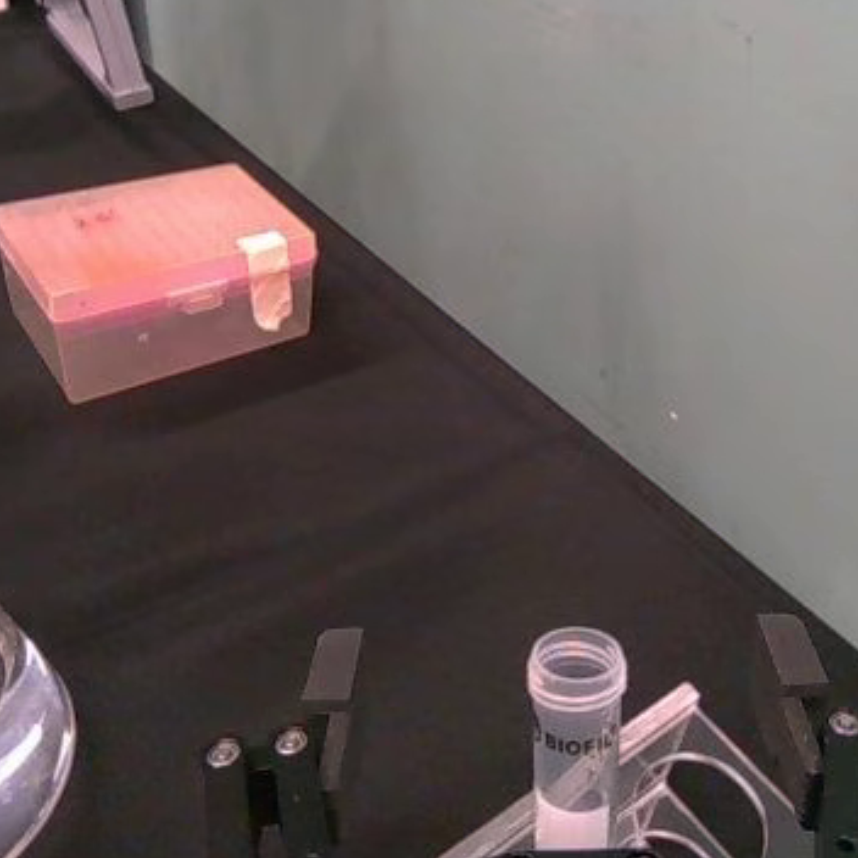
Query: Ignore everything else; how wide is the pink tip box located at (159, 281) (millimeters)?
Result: 133
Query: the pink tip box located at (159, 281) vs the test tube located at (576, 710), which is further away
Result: pink tip box
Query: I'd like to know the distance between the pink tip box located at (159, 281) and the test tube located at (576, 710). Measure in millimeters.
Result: 276
